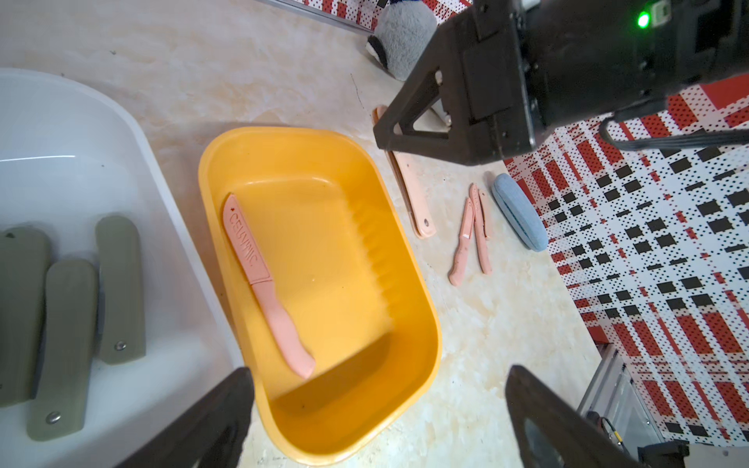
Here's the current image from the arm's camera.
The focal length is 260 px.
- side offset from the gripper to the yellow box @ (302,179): Left 0.08 meters.
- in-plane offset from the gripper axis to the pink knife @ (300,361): Left 0.07 meters, down 0.11 meters.
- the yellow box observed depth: 0.30 meters.
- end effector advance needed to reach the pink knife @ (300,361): 0.09 meters.
